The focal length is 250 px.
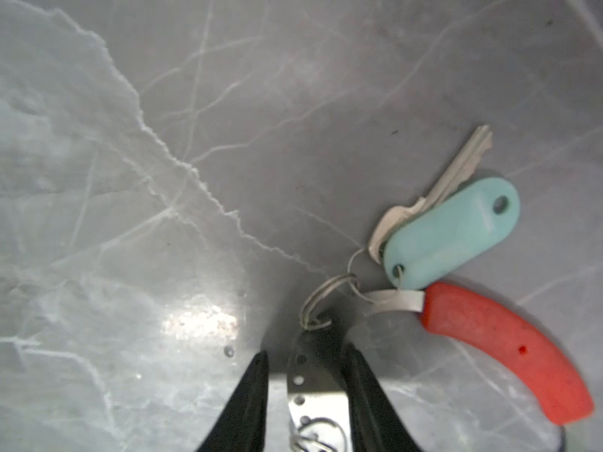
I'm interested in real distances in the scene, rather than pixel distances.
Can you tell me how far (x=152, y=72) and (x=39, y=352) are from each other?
10.4 cm

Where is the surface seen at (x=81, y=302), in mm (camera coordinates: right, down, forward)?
(-79, 25, 93)

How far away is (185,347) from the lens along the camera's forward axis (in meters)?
0.098

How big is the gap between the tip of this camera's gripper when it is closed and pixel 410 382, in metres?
0.044

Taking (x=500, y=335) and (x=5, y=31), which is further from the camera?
(x=500, y=335)

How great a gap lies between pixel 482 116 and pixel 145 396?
15.4 cm

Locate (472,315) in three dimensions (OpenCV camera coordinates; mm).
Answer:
(62, 30, 92)

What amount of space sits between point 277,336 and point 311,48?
3.64 inches

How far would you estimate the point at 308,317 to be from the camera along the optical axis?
9.4 centimetres

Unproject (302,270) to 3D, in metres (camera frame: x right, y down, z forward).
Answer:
(0.001, 0.015, 0.091)

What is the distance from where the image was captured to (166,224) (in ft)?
0.284

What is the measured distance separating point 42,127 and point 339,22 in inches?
3.78

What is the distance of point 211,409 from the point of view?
8.4 centimetres

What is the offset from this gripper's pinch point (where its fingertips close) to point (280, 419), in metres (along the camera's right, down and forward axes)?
(-0.009, 0.025, 0.009)

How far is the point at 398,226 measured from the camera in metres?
0.087

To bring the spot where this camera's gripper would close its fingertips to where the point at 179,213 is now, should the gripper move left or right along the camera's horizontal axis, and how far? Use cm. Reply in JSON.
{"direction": "left", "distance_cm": 4.2}

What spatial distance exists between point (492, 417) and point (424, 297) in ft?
0.203

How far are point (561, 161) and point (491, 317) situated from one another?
0.055m

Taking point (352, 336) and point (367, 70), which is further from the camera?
point (352, 336)

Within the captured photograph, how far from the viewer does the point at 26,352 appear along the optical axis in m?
0.098

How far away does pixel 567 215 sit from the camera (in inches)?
3.39

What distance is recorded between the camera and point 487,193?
8.3cm

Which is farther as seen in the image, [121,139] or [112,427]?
[112,427]

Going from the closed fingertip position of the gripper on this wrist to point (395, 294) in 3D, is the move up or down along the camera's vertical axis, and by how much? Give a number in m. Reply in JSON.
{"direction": "up", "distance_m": 0.024}

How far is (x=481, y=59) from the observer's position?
7.5 cm
